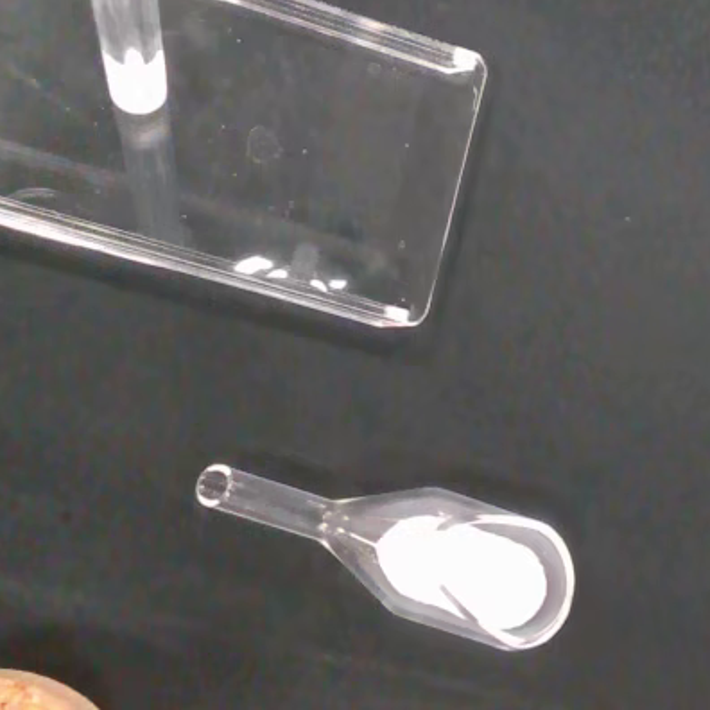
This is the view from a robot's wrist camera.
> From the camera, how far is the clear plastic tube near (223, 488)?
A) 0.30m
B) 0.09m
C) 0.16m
A)
